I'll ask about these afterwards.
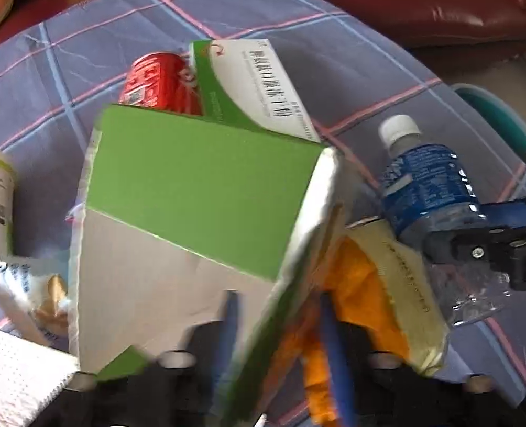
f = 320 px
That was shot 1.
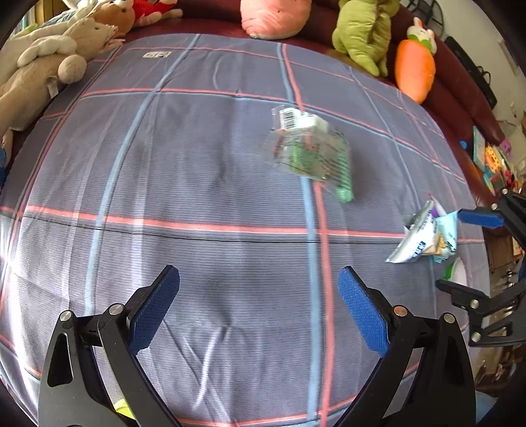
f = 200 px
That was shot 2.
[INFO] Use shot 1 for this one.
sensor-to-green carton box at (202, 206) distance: 9.9 cm
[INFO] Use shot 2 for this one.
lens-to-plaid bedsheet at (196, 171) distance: 15.3 cm
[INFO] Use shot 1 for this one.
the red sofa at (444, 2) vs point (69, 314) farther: The red sofa at (444, 2)
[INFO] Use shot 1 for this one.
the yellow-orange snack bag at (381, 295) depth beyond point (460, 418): 8.1 cm
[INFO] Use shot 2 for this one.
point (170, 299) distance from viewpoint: 9.4 cm
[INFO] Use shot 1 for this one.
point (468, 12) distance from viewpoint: 72.4 cm
